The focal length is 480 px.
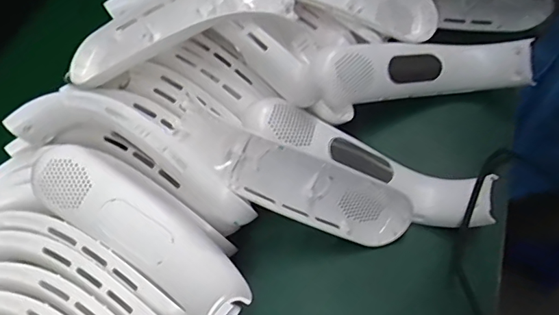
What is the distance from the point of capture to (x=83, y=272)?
326mm

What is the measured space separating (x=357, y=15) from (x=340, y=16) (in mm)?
15

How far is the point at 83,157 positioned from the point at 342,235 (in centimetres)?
20.1

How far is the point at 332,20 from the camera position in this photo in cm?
43.5

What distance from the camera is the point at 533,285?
1.005 m

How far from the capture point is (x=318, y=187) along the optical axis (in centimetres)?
36.0

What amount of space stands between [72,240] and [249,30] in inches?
7.85

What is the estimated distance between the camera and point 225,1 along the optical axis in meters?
0.376

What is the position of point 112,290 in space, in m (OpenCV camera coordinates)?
(-0.111, 0.089, 0.319)

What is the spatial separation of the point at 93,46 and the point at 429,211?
1.043ft

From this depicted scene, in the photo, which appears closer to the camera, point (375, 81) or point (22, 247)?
point (22, 247)

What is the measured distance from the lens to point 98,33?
0.417m

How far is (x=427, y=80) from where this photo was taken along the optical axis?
44.5cm

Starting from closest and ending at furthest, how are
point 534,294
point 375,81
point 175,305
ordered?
point 175,305
point 375,81
point 534,294

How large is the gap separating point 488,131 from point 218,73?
0.292 meters

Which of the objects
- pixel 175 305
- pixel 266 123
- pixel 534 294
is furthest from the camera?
pixel 534 294

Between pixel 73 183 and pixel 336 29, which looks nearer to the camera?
pixel 73 183

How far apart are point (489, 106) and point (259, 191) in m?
0.257

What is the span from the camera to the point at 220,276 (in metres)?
0.303

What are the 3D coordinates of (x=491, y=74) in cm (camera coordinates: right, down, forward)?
(19.8, -7.7, 44.7)

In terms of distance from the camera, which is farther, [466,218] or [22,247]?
[466,218]

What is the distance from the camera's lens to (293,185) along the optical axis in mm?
363

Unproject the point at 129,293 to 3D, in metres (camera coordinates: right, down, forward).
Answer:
(-0.100, 0.090, 0.317)
